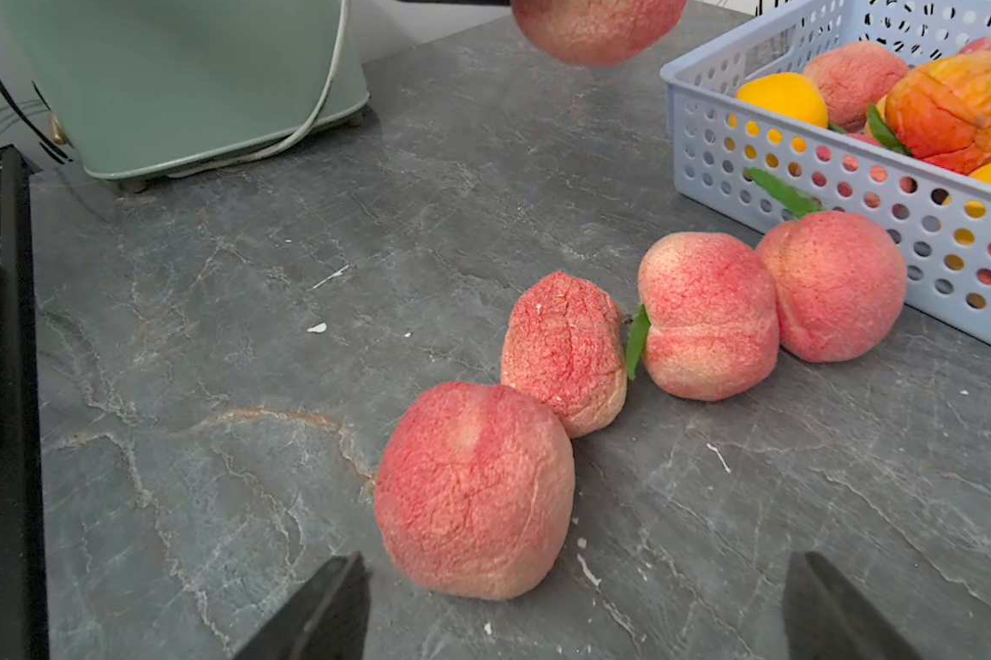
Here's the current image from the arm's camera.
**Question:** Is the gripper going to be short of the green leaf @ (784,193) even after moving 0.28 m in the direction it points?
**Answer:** no

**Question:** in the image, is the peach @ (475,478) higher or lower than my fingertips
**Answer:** In the image, the peach @ (475,478) appears higher than the fingertips.

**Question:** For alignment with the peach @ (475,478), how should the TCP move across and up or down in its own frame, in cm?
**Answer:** Aligning the claw with the peach @ (475,478) in the tool frame takes 3.4 cm left and 5.9 cm down.

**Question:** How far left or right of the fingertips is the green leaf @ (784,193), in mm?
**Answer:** 102 mm right to line up with the green leaf @ (784,193).

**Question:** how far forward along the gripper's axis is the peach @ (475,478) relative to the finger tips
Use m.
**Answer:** 0.076 m more.

